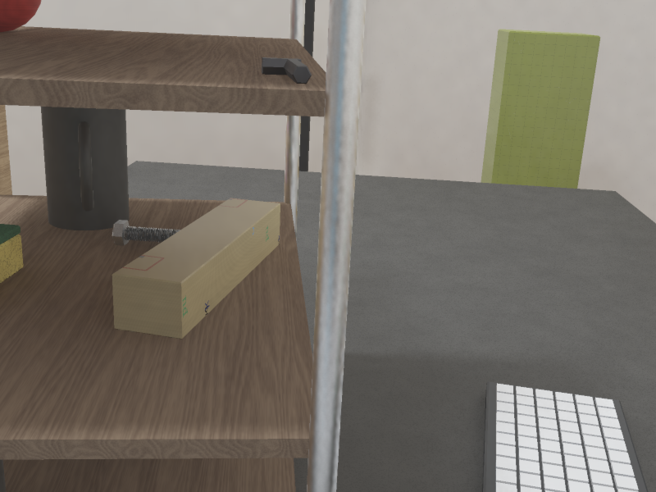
A straight line from pixel x=563, y=441 to the mug at x=65, y=166 would be 49.2 cm long.
The range from the camera to the mug at x=65, y=166 is 63.9 cm.
The depth of the box at x=194, y=268 is 47.0 cm.
